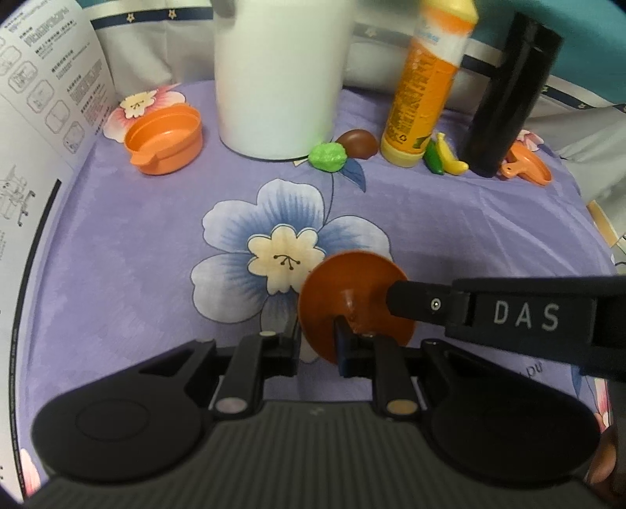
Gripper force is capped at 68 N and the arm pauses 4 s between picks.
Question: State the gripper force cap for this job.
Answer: 68 N

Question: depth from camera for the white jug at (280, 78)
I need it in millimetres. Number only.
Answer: 227

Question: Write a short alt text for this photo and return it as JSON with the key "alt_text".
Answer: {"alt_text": "A black gripper reaches over a purple floral cloth with an orange bowl, a white container, bottles and small toy-like items."}

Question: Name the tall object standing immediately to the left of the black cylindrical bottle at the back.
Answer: the orange and yellow bottle

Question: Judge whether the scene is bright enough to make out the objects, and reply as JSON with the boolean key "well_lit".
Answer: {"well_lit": true}

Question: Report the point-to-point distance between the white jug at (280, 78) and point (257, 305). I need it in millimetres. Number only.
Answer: 197

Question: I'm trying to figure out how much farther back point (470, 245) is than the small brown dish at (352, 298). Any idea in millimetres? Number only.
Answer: 96

